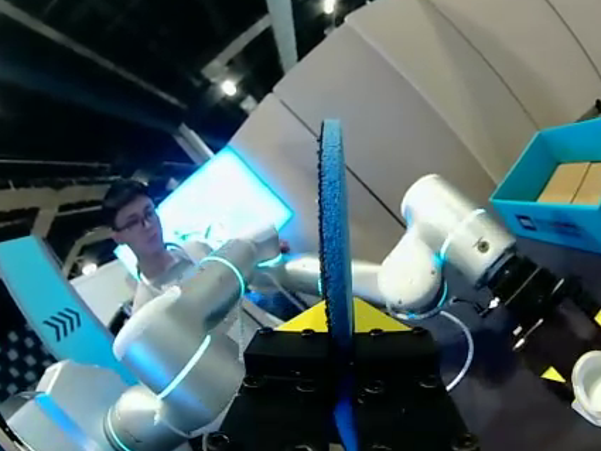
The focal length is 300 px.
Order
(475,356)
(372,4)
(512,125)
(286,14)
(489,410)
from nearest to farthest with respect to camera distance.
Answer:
(489,410), (475,356), (372,4), (512,125), (286,14)

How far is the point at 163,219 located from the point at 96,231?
5.497m

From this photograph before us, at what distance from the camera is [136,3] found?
123.14 inches

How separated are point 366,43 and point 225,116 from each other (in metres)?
5.622

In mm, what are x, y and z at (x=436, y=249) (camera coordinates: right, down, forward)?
(198, 39, 407)

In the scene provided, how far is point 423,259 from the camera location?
396 mm

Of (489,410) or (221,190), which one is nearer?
(489,410)

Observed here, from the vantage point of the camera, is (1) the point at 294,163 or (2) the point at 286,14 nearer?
(1) the point at 294,163

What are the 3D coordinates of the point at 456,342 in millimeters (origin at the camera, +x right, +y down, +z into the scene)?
(359, 295, 608)

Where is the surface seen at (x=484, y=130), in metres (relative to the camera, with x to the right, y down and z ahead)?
(1.252, -0.633, 1.686)

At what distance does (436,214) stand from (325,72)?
64.42 inches

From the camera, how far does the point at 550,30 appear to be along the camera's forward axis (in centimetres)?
127.8

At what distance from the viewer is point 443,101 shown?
1639 millimetres

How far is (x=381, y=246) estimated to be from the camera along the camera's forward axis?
2003 mm

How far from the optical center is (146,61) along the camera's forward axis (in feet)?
14.204

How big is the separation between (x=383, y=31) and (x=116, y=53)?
4555 millimetres

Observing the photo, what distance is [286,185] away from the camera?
6.673ft

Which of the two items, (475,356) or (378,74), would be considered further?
(378,74)

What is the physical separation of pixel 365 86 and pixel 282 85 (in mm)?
555

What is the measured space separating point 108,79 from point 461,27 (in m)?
5.405

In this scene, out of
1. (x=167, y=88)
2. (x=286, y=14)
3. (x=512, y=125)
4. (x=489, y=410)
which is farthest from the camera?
(x=167, y=88)

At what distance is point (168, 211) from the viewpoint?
5.614 ft

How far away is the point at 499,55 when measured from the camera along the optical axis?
1.624 metres
